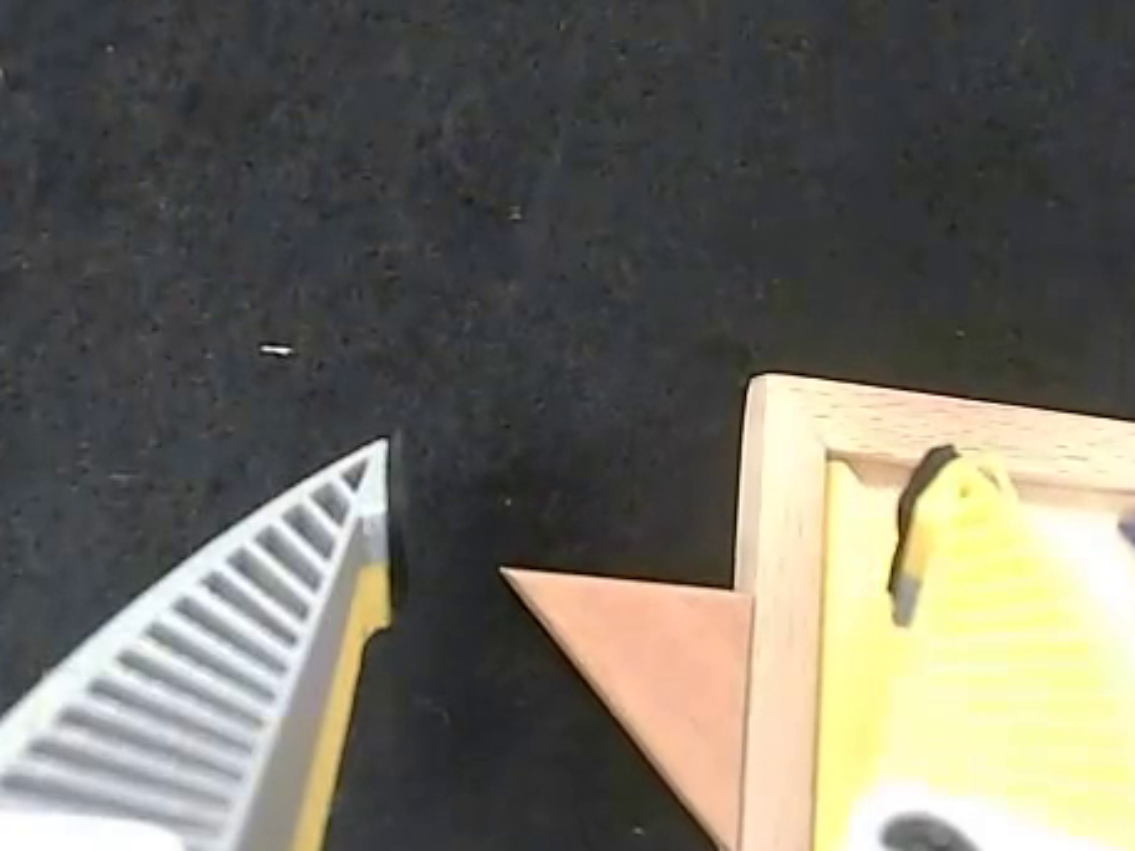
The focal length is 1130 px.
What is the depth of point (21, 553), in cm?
15.0
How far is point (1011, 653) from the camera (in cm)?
10.0
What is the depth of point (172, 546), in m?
0.153
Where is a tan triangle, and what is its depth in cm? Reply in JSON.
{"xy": [653, 658], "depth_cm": 15.5}
